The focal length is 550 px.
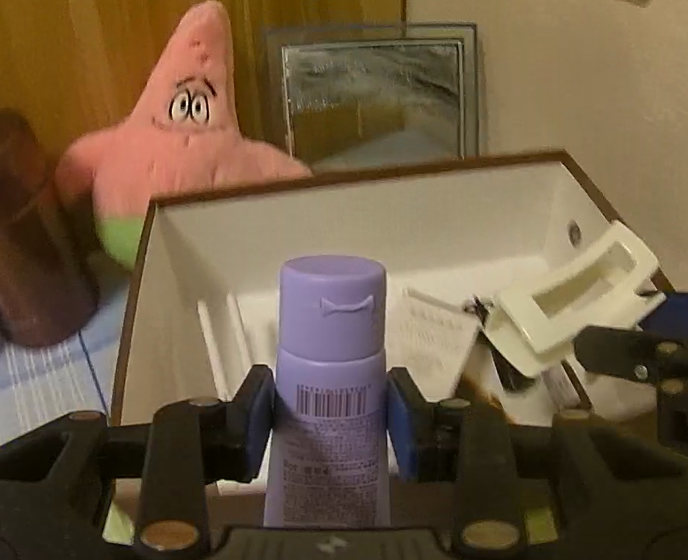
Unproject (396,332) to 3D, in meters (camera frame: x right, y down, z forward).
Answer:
(0.034, 0.034, 0.356)

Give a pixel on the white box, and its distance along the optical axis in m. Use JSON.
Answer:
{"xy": [346, 220], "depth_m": 0.438}

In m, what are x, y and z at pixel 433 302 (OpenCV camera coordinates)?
(0.064, 0.016, 0.391)

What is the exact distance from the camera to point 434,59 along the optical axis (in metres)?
0.516

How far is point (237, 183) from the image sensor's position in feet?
1.452

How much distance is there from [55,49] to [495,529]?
491mm

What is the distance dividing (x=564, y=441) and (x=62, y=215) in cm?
44.3

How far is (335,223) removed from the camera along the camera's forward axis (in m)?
0.438

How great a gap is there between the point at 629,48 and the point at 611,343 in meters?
0.330

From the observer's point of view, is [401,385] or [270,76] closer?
[401,385]

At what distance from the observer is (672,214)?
16.56 inches

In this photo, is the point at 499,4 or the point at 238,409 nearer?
the point at 238,409

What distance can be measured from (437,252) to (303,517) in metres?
0.368

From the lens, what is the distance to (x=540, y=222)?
471mm

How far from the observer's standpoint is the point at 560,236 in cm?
45.5

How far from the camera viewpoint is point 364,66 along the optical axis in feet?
1.697

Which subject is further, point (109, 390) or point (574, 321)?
point (109, 390)

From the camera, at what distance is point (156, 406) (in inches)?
12.74
